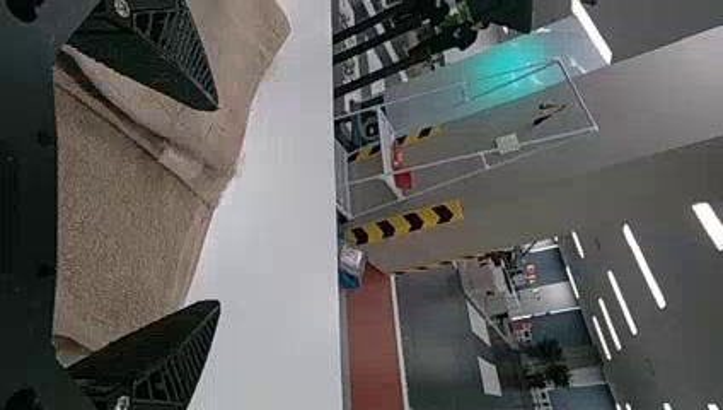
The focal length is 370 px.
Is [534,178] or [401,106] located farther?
[401,106]

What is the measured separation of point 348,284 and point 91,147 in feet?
6.989

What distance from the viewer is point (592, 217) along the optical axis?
7.978ft

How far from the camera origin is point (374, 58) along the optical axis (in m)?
5.038

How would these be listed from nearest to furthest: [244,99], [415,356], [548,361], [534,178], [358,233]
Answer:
[244,99] < [534,178] < [358,233] < [415,356] < [548,361]

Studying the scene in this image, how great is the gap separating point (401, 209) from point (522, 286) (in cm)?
1078.2

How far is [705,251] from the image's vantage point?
3589 mm

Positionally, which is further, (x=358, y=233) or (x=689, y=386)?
(x=689, y=386)

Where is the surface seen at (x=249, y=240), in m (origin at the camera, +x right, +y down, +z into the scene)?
(-0.116, 0.036, 0.367)

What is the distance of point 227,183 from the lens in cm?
33.8

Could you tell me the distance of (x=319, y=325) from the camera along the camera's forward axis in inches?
16.96

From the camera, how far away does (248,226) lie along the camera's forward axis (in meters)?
0.371

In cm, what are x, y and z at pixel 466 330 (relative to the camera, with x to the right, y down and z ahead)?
(155.5, 198.9, 578.5)

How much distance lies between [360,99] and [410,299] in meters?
1.967

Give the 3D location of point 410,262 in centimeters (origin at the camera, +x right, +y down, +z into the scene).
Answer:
(33.2, 45.3, 286.4)

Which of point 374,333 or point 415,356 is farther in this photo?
point 415,356

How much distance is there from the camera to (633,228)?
17.393 feet

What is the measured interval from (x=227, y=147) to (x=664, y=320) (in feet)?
22.149

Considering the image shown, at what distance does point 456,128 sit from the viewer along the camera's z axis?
8.232 feet

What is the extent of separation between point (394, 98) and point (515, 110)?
0.938 m

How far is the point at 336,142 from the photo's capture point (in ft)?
8.808

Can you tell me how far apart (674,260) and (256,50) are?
5.482 m

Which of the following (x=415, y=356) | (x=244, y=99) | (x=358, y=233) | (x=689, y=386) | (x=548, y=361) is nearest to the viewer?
(x=244, y=99)
